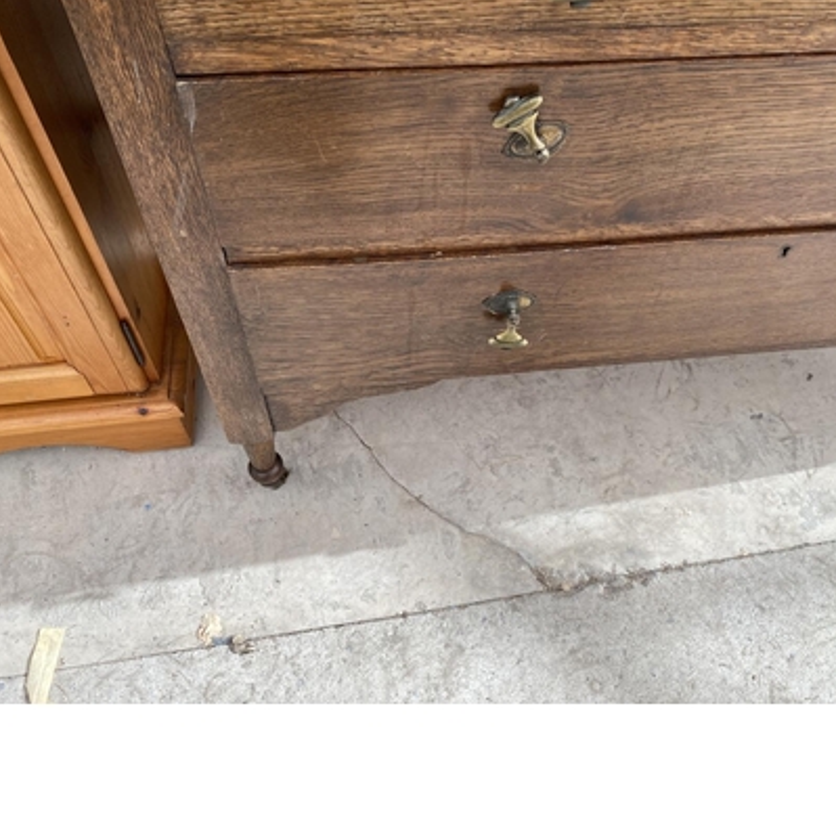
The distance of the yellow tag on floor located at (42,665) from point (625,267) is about 90 cm.
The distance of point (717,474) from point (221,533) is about 72 cm.
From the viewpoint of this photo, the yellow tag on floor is 149 cm away.
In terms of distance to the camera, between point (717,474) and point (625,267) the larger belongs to point (717,474).
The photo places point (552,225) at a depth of 125 cm.
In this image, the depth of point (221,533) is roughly 162 cm.
